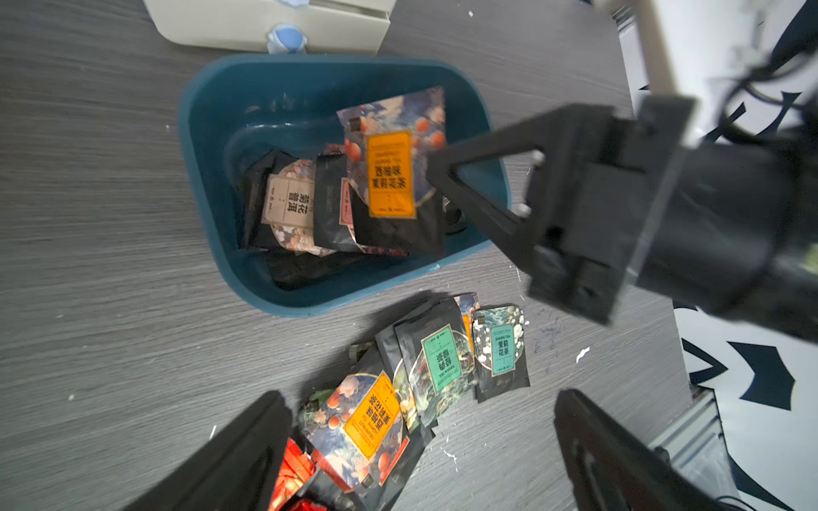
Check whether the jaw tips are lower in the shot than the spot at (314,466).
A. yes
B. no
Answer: B
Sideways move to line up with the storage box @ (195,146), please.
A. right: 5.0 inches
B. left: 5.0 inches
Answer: B
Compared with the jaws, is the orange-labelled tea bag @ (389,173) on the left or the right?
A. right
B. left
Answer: B
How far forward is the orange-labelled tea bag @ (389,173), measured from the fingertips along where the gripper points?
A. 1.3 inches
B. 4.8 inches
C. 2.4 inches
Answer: B
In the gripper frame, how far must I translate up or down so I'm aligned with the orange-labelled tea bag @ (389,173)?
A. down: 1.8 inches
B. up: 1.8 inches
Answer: B
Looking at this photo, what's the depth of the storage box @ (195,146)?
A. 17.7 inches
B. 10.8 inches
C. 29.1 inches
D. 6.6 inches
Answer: D
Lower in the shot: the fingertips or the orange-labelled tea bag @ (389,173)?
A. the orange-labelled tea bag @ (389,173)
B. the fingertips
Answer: B
